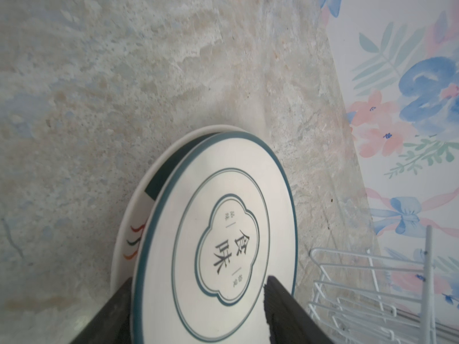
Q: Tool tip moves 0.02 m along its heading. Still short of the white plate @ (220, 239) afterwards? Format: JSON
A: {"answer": true}
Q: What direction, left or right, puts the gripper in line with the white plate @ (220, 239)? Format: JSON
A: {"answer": "right"}
